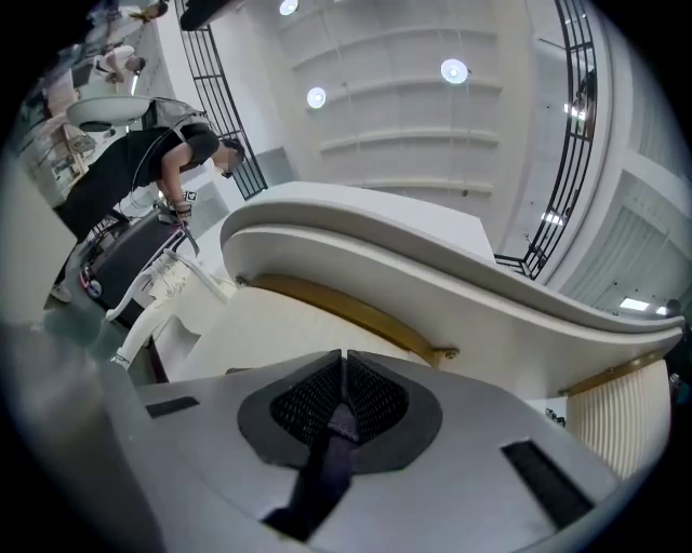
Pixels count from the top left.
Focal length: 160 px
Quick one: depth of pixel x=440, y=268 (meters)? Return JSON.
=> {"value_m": 0.112}
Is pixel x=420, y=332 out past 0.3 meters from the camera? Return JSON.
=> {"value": false}
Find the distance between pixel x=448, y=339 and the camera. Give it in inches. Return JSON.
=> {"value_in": 6.2}
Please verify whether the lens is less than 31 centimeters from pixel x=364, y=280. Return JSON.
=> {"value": true}
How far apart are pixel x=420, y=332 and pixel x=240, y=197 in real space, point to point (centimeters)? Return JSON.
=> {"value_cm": 424.1}
